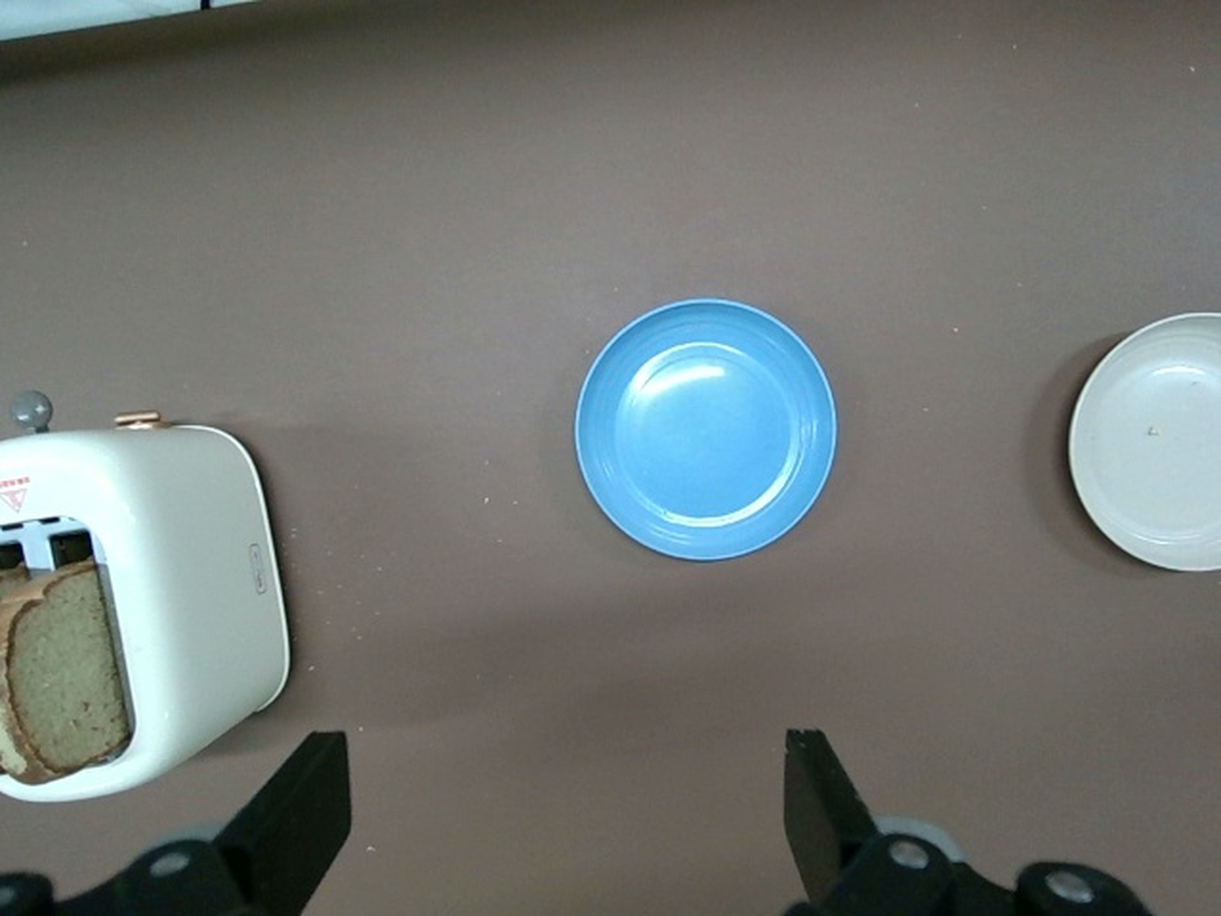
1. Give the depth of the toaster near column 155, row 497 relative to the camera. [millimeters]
458 mm
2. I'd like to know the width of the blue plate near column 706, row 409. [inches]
8 in
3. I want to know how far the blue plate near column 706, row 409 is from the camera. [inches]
23 in
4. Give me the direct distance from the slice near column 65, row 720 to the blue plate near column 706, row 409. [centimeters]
45 cm
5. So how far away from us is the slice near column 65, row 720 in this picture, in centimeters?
40 cm
